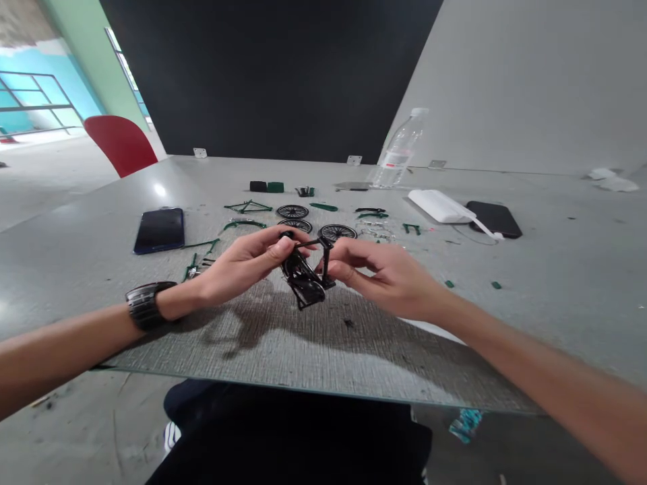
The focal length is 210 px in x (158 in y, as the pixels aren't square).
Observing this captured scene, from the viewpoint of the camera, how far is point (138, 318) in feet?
0.530

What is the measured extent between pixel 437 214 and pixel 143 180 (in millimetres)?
744

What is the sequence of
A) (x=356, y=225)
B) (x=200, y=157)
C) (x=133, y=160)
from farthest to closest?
(x=133, y=160)
(x=200, y=157)
(x=356, y=225)

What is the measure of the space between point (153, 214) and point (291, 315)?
37.2 cm

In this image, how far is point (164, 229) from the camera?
1.083 feet

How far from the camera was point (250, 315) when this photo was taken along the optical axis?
0.773 ft

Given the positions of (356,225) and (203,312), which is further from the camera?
(356,225)

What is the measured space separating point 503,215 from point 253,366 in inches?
23.18

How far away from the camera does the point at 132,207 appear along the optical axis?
38.0cm

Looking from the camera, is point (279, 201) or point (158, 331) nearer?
point (158, 331)

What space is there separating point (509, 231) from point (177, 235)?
613mm

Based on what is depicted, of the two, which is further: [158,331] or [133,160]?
[133,160]

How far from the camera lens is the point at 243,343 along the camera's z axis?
0.208 metres

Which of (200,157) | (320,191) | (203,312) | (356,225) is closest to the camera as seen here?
(203,312)

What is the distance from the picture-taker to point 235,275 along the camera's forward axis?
0.176 metres

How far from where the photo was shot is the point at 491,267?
378 mm

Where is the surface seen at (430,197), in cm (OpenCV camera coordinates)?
(23.2, -13.5, 52.2)

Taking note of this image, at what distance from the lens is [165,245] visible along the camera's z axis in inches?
11.86

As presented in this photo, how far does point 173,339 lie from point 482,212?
624 millimetres

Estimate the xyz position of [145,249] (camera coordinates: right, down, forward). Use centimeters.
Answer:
(-28.4, 1.5, 28.6)

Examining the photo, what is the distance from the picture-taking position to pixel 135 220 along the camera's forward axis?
0.341 m

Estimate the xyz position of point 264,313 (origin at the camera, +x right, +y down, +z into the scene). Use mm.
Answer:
(-71, 111, 240)

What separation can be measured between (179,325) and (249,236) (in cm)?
15.6
